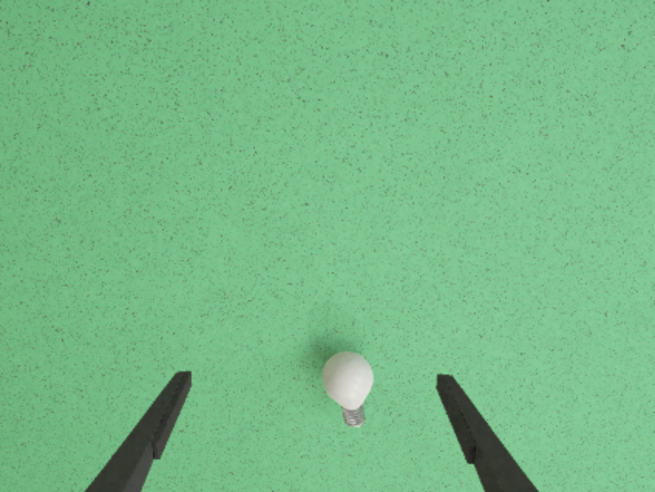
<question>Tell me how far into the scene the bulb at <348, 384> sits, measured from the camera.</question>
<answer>The camera is 390 mm from the bulb at <348, 384>.</answer>
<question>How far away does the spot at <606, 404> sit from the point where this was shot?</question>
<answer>Around 441 mm.</answer>
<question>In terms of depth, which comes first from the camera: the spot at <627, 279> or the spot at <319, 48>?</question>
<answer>The spot at <319, 48>, I think.</answer>
